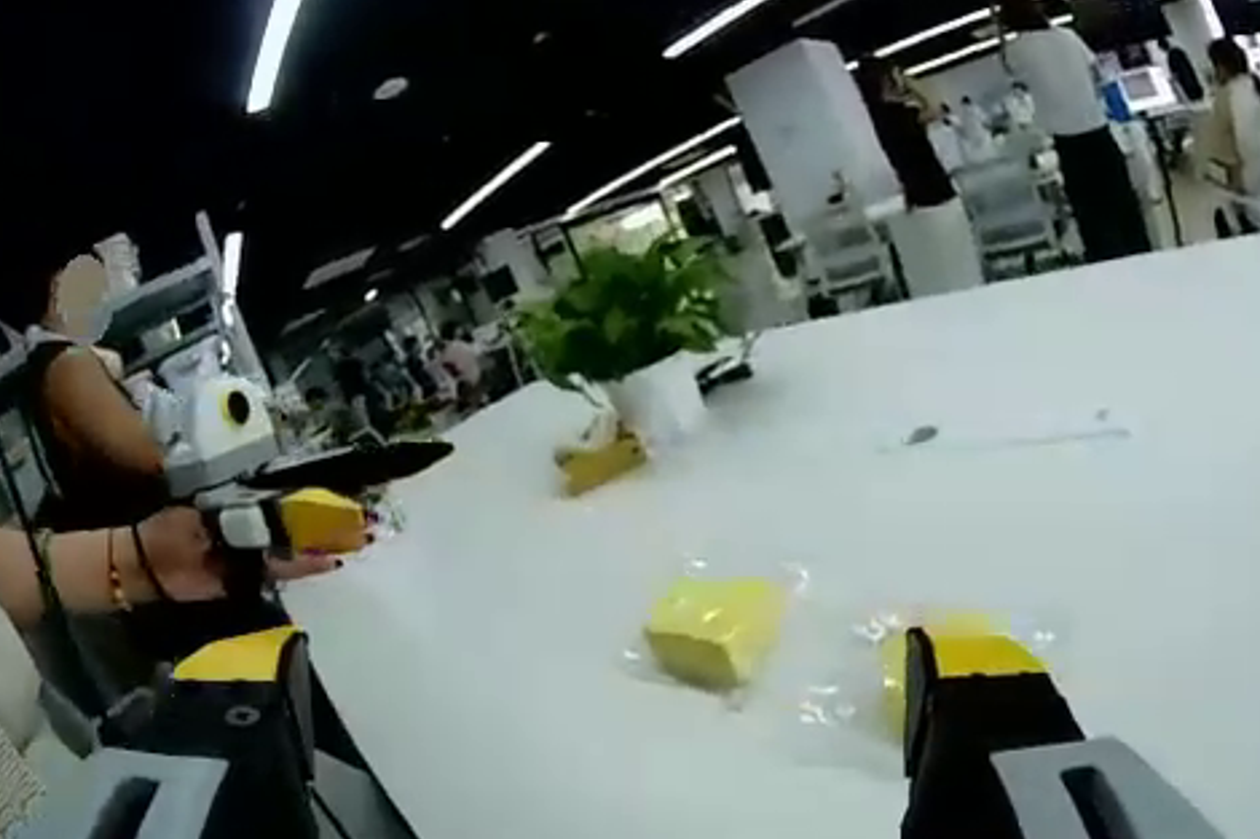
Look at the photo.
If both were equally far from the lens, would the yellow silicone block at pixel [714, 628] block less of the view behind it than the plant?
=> yes
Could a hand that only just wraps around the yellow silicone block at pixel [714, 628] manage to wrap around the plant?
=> no
